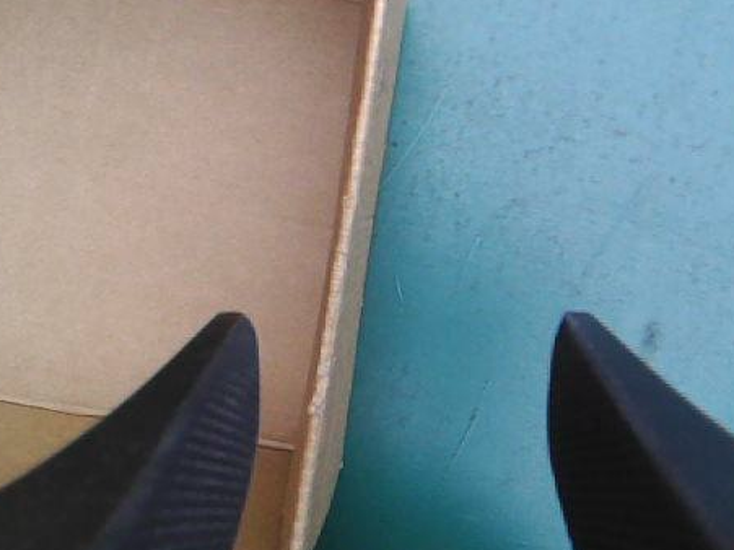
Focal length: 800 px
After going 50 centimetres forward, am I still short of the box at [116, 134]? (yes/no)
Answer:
no
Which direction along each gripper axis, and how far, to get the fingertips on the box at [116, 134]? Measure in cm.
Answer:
left by 11.1 centimetres; down by 3.1 centimetres; forward by 20.1 centimetres
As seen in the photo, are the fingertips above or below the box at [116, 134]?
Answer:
below
